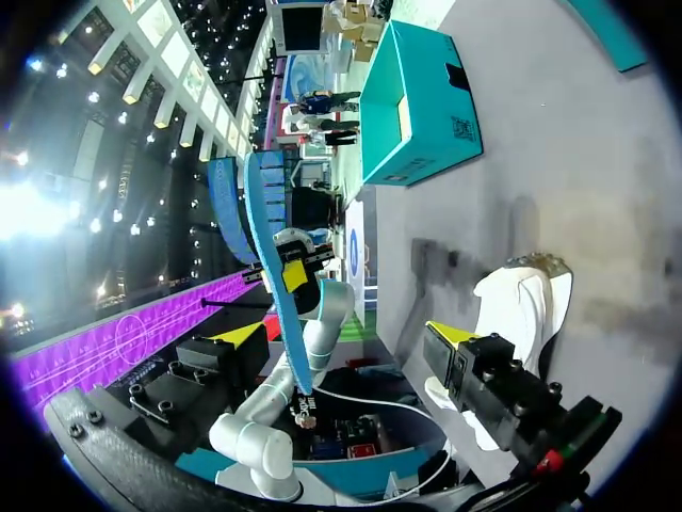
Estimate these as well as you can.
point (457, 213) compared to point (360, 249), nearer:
point (457, 213)
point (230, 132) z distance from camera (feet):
24
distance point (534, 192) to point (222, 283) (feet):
29
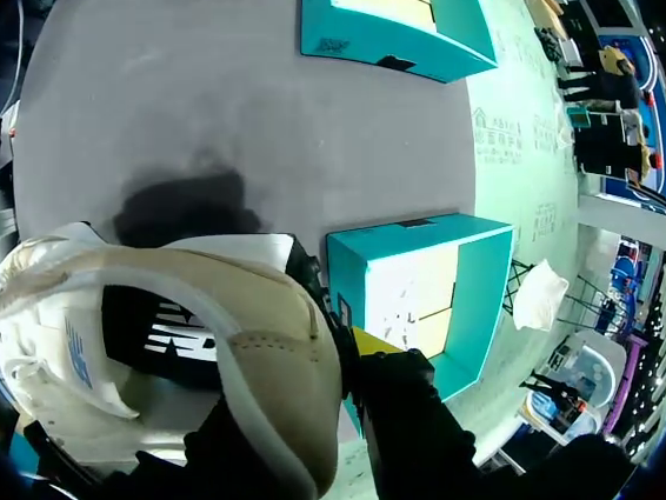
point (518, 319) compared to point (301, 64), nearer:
point (301, 64)
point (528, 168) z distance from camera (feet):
6
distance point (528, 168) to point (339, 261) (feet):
8
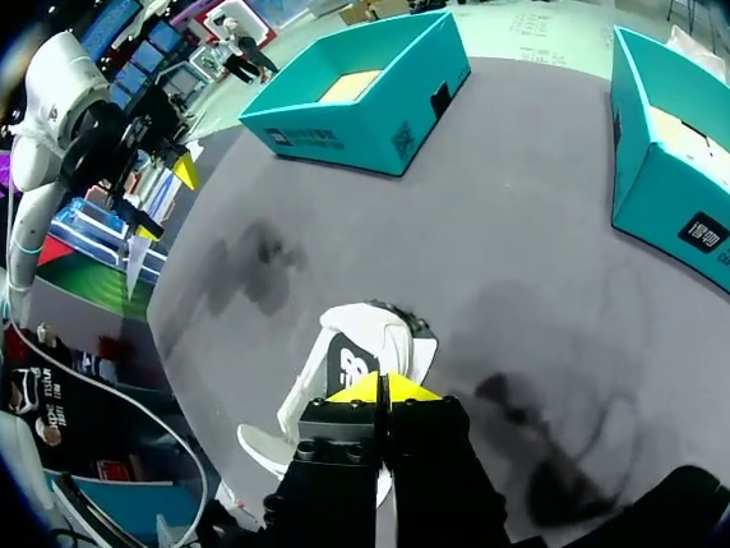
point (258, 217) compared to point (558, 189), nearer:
point (558, 189)
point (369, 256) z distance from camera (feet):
1
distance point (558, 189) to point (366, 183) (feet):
1
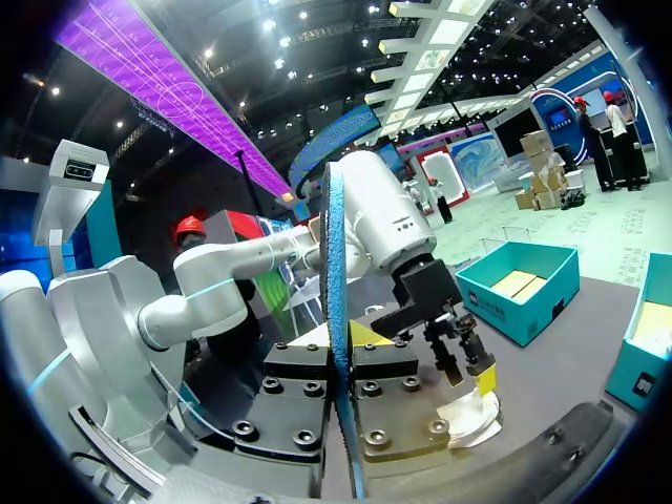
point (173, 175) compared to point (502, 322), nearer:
point (502, 322)
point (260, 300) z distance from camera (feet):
17
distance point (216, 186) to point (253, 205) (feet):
5
